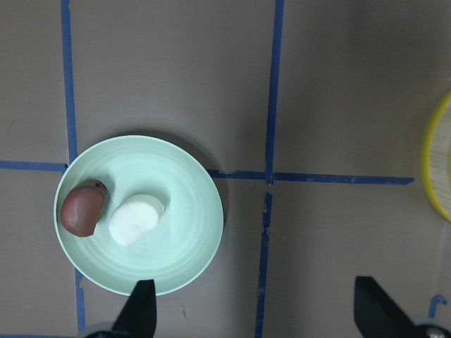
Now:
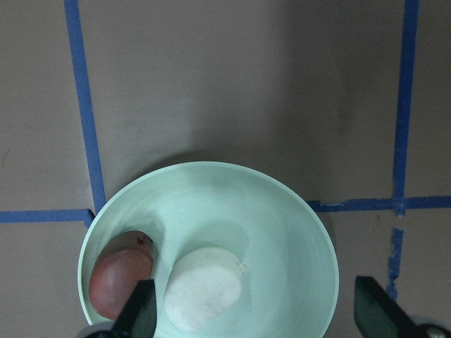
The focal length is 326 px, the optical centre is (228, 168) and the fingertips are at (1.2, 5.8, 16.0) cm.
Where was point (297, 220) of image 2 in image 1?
[200, 181]
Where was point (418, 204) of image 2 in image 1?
[281, 177]
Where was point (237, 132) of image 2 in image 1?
[167, 120]
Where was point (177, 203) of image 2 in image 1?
[124, 163]
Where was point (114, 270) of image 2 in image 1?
[78, 199]
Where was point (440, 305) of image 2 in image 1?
[297, 249]
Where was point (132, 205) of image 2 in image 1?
[94, 162]
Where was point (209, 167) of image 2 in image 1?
[146, 140]
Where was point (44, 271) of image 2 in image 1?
[31, 205]
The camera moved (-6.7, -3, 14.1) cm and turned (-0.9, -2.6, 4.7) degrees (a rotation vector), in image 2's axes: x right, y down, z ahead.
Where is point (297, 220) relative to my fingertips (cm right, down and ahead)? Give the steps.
In image 1: (200, 181)
Lens distortion: small
Corrected for the turn = (200, 181) rotated by (0.9, 2.6, -4.7) degrees = (216, 177)
Parallax in x = 216 - 297 = -81 px
Pixels from centre = 216 - 228 = -12 px
Depth = (focal length * move right - pixels from centre * move ahead) / parallax = (326 * (-6.7) - (-12) * 14.1) / (-81) = (-2184.2 - (-169.2)) / (-81) = -2015 / (-81) = 24.9 cm
Right of the camera = (x - centre x) * depth / focal length = (297 - 228) * 24.9 / 326 = 5.3 cm
Down from the camera = (y - centre y) * depth / focal length = (220 - 168) * 24.9 / 326 = 4.0 cm
From the fingertips = (right, down, depth) - fingertips = (5.3, 4.0, 24.9) - (1.2, 5.8, 16.0) = (4.1, -1.8, 8.9) cm
Between the fingers? no
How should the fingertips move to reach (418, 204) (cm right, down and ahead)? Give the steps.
In image 1: (281, 177)
Lens distortion: small
Corrected for the turn = (281, 177) rotated by (0.9, 2.6, -4.7) degrees = (297, 167)
Parallax in x = 297 - 418 = -121 px
Pixels from centre = 297 - 228 = 69 px
Depth = (focal length * move right - pixels from centre * move ahead) / parallax = (326 * (-6.7) - 69 * 14.1) / (-121) = (-2184.2 - 972.9) / (-121) = -3157.1 / (-121) = 26.1 cm
Right of the camera = (x - centre x) * depth / focal length = (418 - 228) * 26.1 / 326 = 15.2 cm
Down from the camera = (y - centre y) * depth / focal length = (204 - 168) * 26.1 / 326 = 2.9 cm
From the fingertips = (right, down, depth) - fingertips = (15.2, 2.9, 26.1) - (1.2, 5.8, 16.0) = (14.0, -2.9, 10.1) cm
Between the fingers? no
